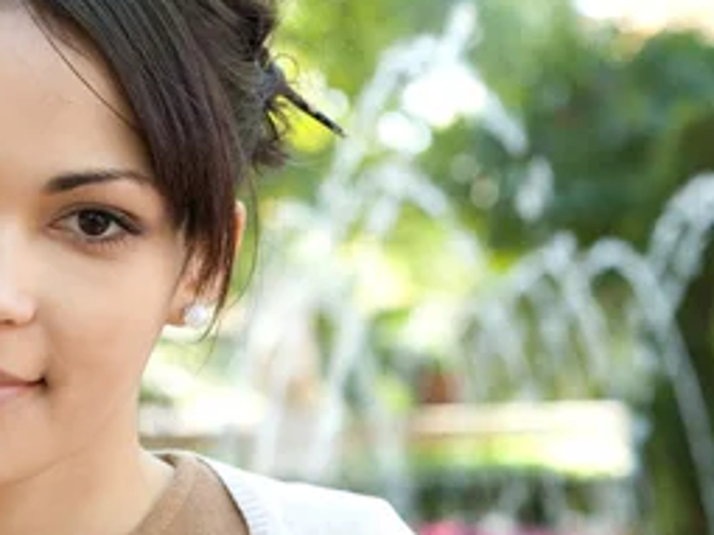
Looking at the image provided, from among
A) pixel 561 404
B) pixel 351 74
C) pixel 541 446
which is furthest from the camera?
pixel 561 404

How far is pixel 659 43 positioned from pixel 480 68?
4.96 feet

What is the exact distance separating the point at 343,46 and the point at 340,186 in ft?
15.9

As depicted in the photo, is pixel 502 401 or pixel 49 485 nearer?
pixel 49 485

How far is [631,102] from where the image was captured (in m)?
17.5

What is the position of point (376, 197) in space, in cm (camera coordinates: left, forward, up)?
(-21, 2196, 74)

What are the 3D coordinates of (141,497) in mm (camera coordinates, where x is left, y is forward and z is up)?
(147, 1405, -156)

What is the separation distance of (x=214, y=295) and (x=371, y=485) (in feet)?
50.1

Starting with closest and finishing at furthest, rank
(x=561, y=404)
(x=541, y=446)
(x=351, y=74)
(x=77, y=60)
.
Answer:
(x=77, y=60) → (x=351, y=74) → (x=541, y=446) → (x=561, y=404)

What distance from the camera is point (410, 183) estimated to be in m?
21.0

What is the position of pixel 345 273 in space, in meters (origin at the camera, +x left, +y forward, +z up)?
(0.12, 22.67, -0.06)

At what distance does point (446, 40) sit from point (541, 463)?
144 inches

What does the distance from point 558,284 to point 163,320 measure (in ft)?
61.6

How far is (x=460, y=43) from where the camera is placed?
57.1 ft

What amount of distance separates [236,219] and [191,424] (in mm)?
13948

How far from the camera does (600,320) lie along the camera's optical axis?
19377mm

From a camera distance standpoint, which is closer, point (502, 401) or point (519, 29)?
point (519, 29)

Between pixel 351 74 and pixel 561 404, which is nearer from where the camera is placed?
pixel 351 74

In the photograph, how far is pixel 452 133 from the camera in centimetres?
1911

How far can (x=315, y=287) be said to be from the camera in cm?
2059

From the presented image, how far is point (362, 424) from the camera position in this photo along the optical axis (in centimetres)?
1905

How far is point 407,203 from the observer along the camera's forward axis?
22101 mm

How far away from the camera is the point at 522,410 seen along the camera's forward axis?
22.4 meters
